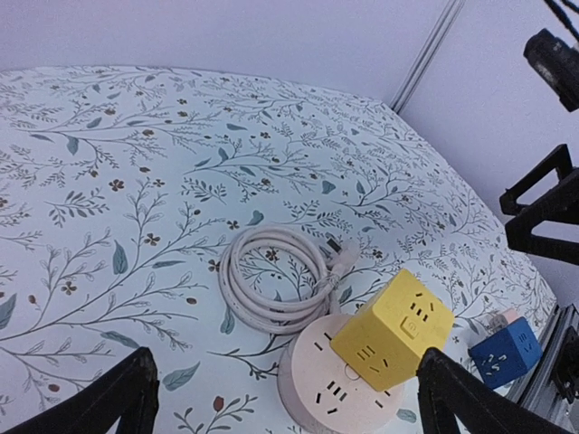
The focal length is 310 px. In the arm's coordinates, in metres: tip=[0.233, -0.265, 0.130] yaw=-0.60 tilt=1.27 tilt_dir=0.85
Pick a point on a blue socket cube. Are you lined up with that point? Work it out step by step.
Blue socket cube: pixel (505, 356)
Where the gripper would land if lowered vertically: (218, 418)
Error right in the image ≈ 0.285 m
Error up in the image ≈ 0.046 m
Image right, in the arm's axes = (cos(yaw), sin(yaw)) = (cos(-0.60), sin(-0.60)) = (0.825, -0.565)
Image up, in the arm's axes = (-sin(yaw), cos(yaw)) = (0.565, 0.825)
Move = error right * image right + error up * image up = 0.285 * (0.825, -0.565) + 0.046 * (0.565, 0.825) = (0.261, -0.123) m
Target = tip + move = (0.233, -0.265) + (0.261, -0.123) = (0.494, -0.388) m
Length of the move = sqrt(0.261^2 + (-0.123)^2) = 0.289 m
Lined up (within 0.02 m)? 0.289 >= 0.02, so no
